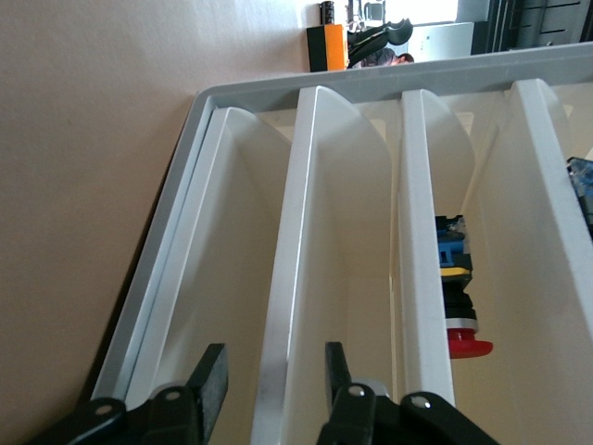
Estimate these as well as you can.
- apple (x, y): no apple in this image
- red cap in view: Y
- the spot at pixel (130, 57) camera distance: 18.8 cm
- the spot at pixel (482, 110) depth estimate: 23.9 cm
